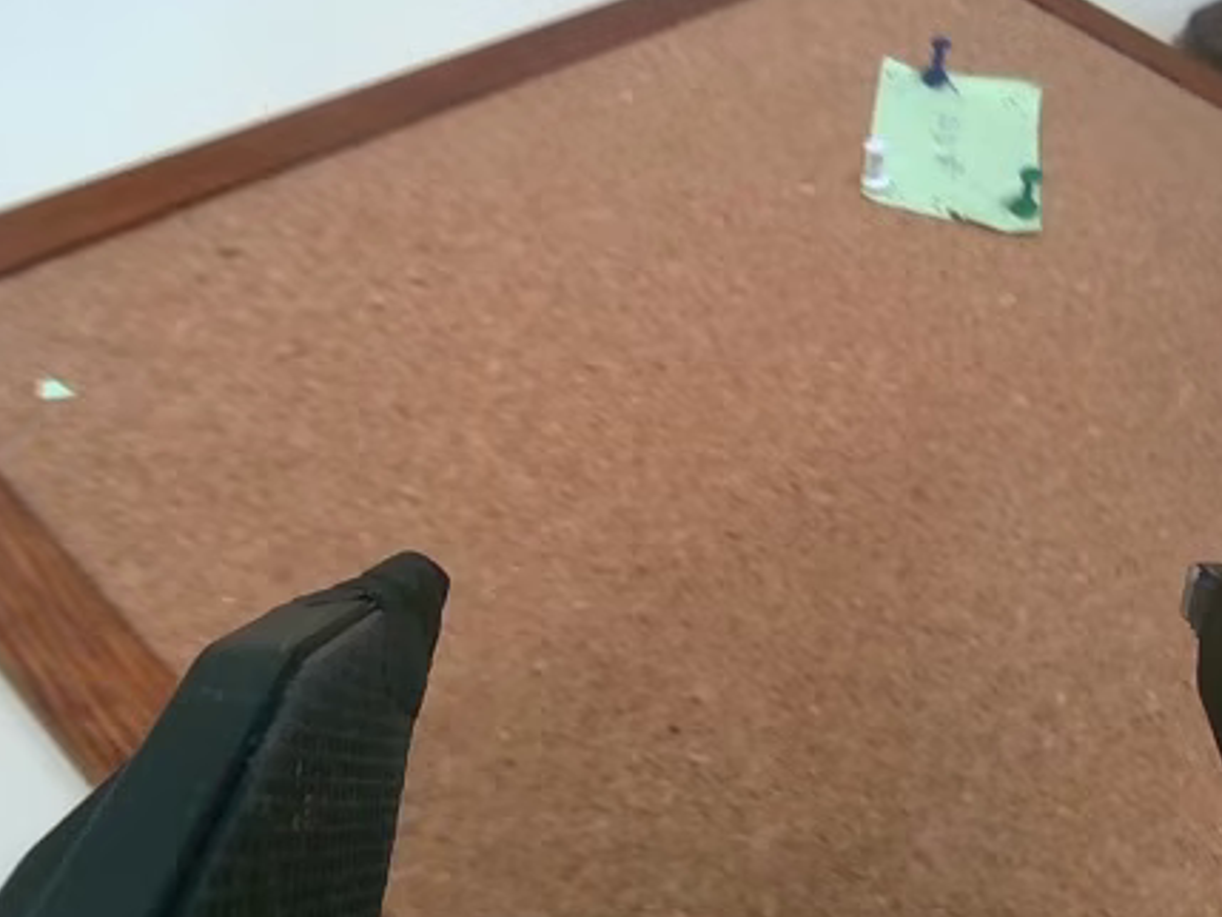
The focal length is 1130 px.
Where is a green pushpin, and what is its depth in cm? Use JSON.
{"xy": [1024, 206], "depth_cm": 30.8}
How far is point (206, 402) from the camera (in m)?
0.22
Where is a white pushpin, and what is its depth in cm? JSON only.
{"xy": [873, 149], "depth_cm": 31.0}
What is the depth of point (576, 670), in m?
0.19
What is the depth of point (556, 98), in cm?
30.2
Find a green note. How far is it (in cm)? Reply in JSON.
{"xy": [961, 140], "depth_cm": 32.4}
